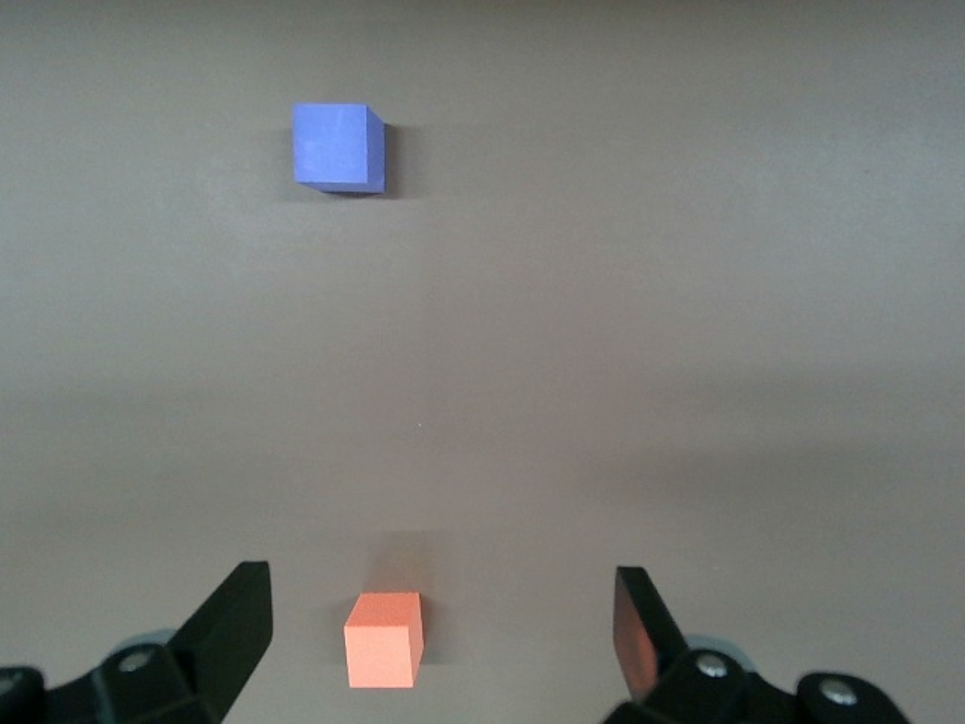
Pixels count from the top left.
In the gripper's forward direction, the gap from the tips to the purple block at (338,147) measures 322 millimetres.
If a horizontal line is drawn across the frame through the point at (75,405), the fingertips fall below it.
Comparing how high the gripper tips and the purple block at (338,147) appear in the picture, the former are lower.
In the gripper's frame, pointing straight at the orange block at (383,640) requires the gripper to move down.
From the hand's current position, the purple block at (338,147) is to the left.
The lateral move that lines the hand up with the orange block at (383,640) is 80 millimetres to the left.
